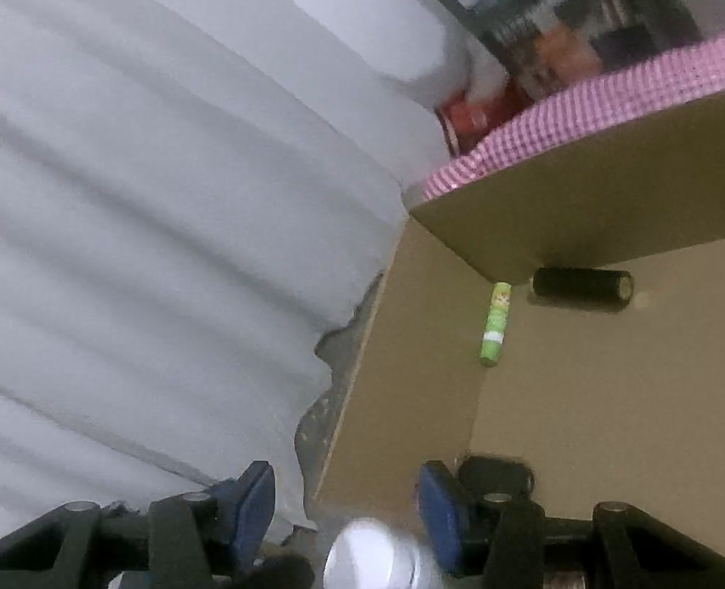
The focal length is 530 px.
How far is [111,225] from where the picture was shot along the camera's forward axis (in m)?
1.098

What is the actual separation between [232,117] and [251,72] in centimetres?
19.1

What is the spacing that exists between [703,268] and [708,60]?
0.604 ft

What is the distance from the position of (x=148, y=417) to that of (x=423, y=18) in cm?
141.9

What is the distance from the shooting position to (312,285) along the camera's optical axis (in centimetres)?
141.5

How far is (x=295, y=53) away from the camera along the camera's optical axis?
1.328 meters

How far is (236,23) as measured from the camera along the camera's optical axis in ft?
4.155

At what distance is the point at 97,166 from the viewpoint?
1.078 meters

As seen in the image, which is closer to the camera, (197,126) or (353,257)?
(197,126)

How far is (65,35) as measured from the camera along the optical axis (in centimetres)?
104.3

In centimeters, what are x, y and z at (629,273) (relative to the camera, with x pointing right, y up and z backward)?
(17.3, 1.7, -31.9)

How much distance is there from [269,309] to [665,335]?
3.794ft

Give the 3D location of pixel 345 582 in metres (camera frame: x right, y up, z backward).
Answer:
(-0.008, -0.145, -0.243)

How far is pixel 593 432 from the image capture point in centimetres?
29.7

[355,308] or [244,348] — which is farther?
[355,308]

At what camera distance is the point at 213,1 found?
1.208 meters

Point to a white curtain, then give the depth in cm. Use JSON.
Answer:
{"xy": [30, 181], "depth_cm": 98.8}

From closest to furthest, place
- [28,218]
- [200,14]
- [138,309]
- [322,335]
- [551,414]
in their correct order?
[551,414]
[28,218]
[138,309]
[200,14]
[322,335]

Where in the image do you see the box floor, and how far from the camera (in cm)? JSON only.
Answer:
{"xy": [625, 403], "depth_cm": 28.9}
